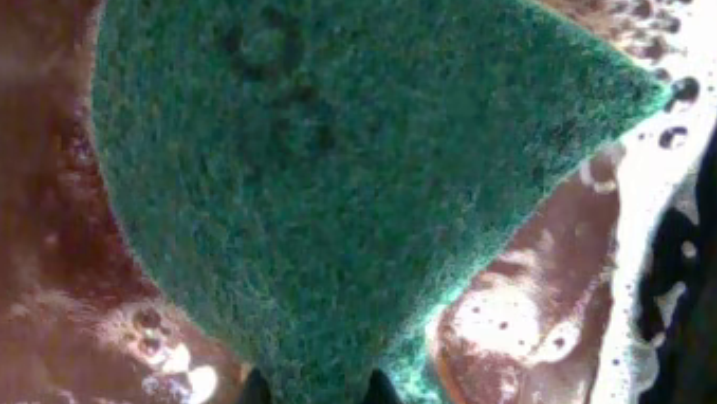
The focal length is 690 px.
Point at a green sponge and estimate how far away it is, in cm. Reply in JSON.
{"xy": [333, 140], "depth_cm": 7.8}
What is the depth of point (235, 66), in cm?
7.8
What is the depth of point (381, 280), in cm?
8.1
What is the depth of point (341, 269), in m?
0.081
